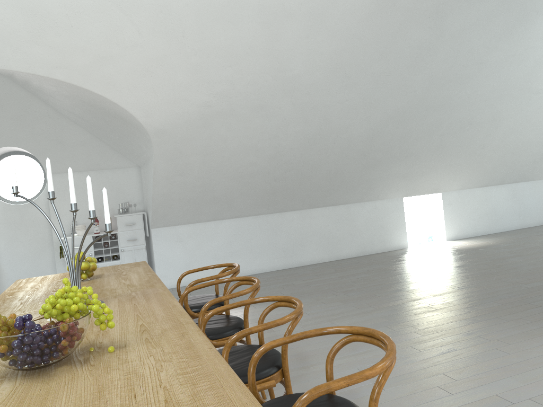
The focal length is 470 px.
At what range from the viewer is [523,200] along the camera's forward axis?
9.32 metres

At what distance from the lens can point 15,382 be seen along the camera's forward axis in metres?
1.48

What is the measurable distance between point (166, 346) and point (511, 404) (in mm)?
2021

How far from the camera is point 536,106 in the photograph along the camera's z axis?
23.8 ft

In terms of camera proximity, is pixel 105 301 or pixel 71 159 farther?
pixel 71 159

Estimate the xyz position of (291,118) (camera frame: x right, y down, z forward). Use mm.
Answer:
(254, -882, 5838)

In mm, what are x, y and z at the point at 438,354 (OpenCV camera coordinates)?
(1205, 1192, 3397)

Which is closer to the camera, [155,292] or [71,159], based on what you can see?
[155,292]

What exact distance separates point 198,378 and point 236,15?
3.80 m

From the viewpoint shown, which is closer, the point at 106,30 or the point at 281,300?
the point at 281,300

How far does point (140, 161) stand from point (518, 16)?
17.3 feet

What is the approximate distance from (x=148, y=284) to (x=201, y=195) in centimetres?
363

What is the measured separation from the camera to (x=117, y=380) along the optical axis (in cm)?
141

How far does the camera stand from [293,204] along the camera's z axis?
7476 mm

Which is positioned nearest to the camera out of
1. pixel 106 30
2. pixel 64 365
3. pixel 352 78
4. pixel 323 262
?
pixel 64 365

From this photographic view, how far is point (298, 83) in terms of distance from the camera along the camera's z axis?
539cm

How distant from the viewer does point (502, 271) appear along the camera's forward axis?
578 cm

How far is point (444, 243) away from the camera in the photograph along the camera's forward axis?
27.7ft

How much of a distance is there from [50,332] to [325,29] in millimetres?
4211

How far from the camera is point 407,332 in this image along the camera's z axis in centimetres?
394

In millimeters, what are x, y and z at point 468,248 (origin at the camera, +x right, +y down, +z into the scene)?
(3219, 963, 7680)

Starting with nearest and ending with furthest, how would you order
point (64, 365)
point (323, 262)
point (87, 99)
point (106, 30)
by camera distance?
point (64, 365), point (106, 30), point (87, 99), point (323, 262)

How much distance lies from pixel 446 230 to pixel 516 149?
6.05 feet
